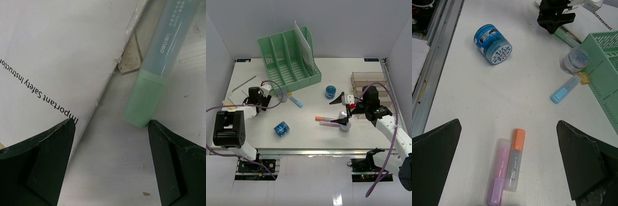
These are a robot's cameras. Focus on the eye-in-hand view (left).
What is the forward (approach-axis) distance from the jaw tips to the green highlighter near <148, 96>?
Counting only the direction the gripper points, the green highlighter near <148, 96> is ahead of the jaw tips by 0.8 cm.
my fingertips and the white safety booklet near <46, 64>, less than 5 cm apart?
no
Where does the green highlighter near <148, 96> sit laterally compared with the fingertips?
For the fingers to line up with the green highlighter near <148, 96>, the hand should shift 3.0 cm to the right.
